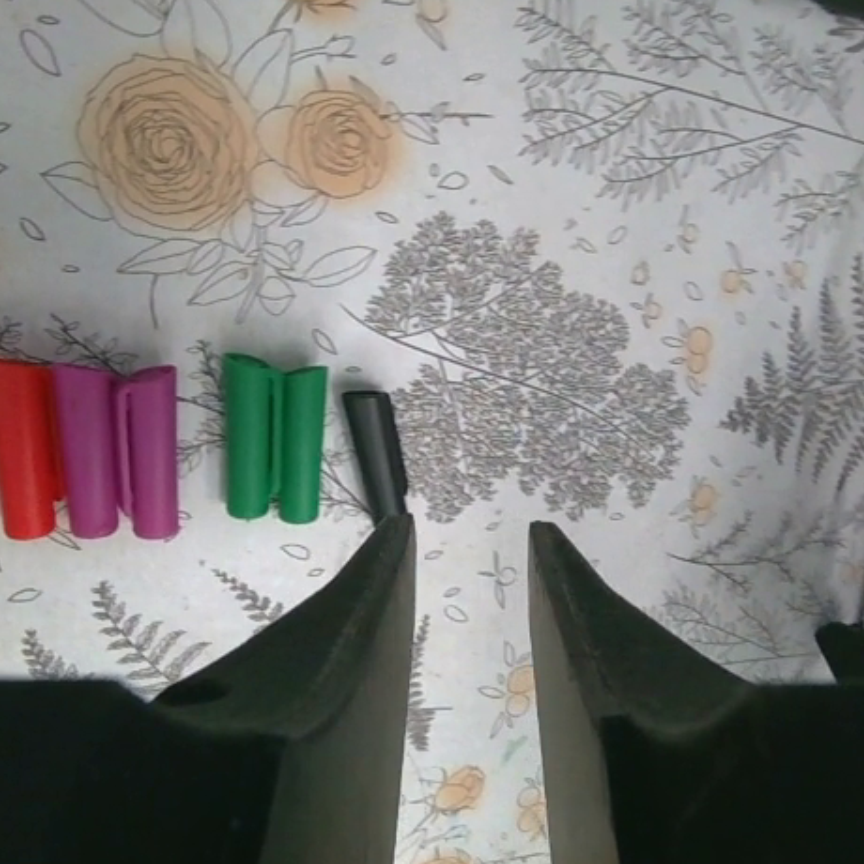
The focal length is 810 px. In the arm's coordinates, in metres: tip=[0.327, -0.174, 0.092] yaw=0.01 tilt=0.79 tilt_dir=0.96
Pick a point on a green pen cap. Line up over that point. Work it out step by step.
Green pen cap: pixel (305, 393)
Going straight down, the gripper lands at: (332, 440)
Gap right in the image ≈ -0.008 m
Gap up in the image ≈ 0.014 m
Image right, in the arm's axes = (cos(yaw), sin(yaw)) = (cos(0.01), sin(0.01)) = (1.000, 0.010)
Image up, in the arm's axes = (-sin(yaw), cos(yaw)) = (-0.010, 1.000)
Move = gap right × image right + gap up × image up = -0.008 × (1.000, 0.010) + 0.014 × (-0.010, 1.000) = (-0.008, 0.014) m
Target = tip + move = (0.327, -0.174) + (-0.008, 0.014) = (0.319, -0.160) m
Length of the move = √((-0.008)² + 0.014²) = 0.016 m
Lined up already (within 0.02 m)? 0.016 < 0.02, so yes
